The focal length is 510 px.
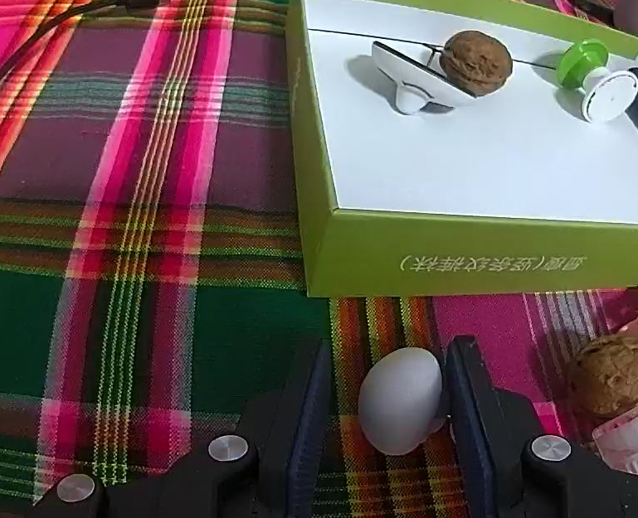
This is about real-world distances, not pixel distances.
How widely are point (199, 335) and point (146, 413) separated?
0.083ft

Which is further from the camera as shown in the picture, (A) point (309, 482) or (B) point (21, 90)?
(B) point (21, 90)

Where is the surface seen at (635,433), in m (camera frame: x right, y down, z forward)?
(0.079, 0.047, 0.108)

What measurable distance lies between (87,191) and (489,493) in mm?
139

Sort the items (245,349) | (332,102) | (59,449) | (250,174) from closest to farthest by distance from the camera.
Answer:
(59,449)
(245,349)
(250,174)
(332,102)

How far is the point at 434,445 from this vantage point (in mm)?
122

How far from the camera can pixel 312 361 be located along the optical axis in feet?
0.356

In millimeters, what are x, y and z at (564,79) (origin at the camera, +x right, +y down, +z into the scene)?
(124, -92, 227)

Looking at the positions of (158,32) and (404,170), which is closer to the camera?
(404,170)

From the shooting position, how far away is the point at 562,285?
153mm

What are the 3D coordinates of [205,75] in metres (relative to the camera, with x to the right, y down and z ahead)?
(-0.047, -0.072, 0.192)

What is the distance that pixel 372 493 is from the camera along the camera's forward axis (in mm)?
113

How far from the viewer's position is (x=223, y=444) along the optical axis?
0.084 meters

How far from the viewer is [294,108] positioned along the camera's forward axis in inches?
6.83

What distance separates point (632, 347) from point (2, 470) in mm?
166

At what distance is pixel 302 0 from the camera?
17.2 centimetres

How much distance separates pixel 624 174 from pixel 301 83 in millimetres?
154

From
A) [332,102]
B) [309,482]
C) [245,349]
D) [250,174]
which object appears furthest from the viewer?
[332,102]

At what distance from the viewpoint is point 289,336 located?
0.441ft

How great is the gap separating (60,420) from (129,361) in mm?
24

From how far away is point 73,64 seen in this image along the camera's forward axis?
18.5 cm

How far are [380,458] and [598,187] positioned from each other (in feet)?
0.495
